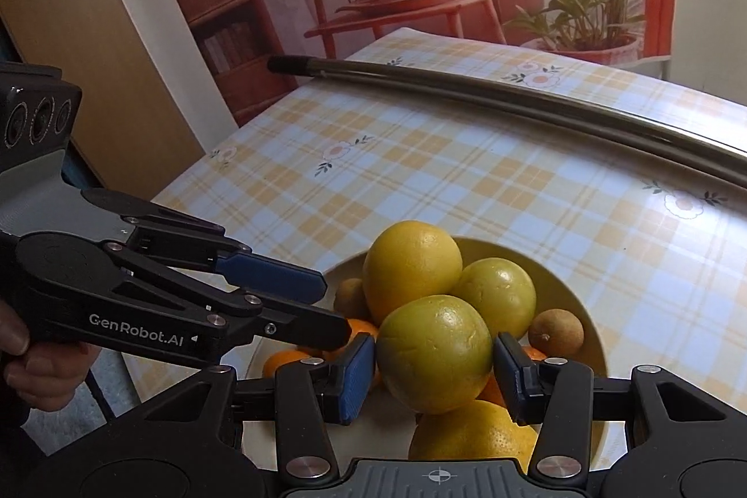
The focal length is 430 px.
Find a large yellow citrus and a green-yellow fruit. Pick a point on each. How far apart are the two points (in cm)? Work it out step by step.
Large yellow citrus: pixel (414, 258), depth ≈ 22.3 cm
Green-yellow fruit: pixel (433, 346), depth ≈ 13.3 cm
Gap in the image plane ≈ 2.6 cm
Depth gap = 22.3 − 13.3 = 9.0 cm
Distance = √(gap in the image plane² + depth gap²) = √(2.6² + 9.0²) = 9.4 cm
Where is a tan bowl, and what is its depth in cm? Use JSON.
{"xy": [382, 429], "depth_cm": 21.2}
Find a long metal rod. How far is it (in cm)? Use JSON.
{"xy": [699, 153], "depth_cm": 27.8}
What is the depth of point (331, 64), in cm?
53.2
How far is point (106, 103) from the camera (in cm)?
85.5
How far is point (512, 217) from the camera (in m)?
0.303
